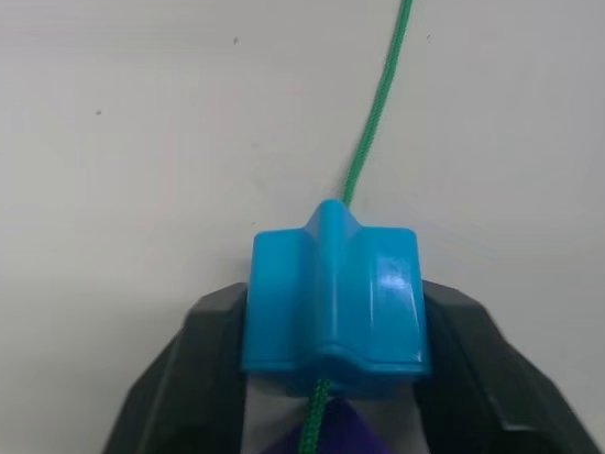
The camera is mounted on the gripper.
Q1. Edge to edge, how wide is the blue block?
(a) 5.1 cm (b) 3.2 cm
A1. (b)

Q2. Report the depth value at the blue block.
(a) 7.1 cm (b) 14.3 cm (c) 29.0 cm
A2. (a)

